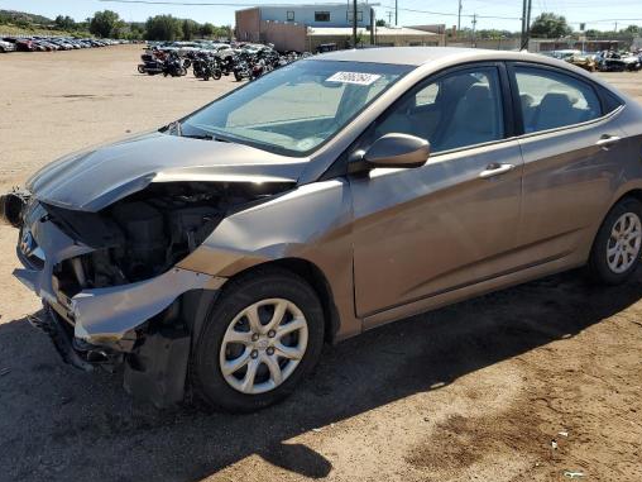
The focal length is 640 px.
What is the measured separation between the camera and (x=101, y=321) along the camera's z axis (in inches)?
110

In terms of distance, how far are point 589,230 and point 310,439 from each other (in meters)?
2.56

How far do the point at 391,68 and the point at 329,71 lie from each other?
0.52m

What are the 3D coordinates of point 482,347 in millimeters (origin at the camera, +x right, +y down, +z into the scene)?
(997, 655, 3957)

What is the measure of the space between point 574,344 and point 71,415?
116 inches

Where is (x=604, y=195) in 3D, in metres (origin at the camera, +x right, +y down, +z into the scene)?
(1.96, -0.32, 4.38)

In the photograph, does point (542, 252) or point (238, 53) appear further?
point (238, 53)

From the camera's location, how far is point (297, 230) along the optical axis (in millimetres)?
3066

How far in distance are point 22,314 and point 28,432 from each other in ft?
4.77

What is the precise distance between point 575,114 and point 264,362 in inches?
109

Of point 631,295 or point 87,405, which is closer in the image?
point 87,405

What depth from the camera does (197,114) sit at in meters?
4.39

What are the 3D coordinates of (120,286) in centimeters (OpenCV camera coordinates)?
(-89, 20, 287)

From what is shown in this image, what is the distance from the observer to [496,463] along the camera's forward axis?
2.91 meters

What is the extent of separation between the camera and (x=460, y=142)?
12.3 feet

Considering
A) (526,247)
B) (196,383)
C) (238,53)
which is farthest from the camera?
(238,53)

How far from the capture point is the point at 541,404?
336 centimetres

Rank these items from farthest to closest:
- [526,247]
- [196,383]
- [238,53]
1. [238,53]
2. [526,247]
3. [196,383]

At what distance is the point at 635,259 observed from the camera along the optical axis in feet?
15.9

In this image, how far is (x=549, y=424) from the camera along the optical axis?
10.5 feet

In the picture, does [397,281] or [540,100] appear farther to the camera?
[540,100]

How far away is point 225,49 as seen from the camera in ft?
183

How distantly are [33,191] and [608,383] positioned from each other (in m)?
3.37
